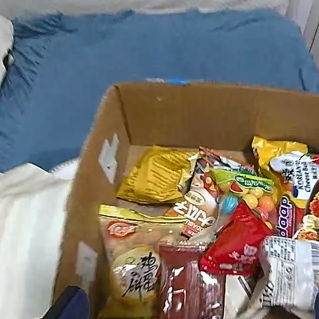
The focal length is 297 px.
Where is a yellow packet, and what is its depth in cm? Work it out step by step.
Pixel: (158, 175)
Edges: (146, 204), (169, 147)
Span in pixels = sqrt((169 - 146)^2 + (204 - 147)^2) = 61 px
Physical span: about 6.8 cm
Distance = focal length * physical span / span in pixels = 297 * 6.8 / 61 = 33.1 cm
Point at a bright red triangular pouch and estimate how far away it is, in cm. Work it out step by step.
Pixel: (237, 245)
Edges: (219, 233), (258, 260)
Span in pixels = sqrt((258 - 219)^2 + (260 - 233)^2) = 47 px
Physical span: about 4.2 cm
Distance = focal length * physical span / span in pixels = 297 * 4.2 / 47 = 26.5 cm
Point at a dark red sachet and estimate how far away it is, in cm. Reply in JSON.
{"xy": [189, 291], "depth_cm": 24.9}
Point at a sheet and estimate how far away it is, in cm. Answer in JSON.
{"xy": [150, 55], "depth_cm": 100.6}
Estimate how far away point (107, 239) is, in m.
0.277
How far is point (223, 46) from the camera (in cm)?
103.0
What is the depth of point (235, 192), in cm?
29.2
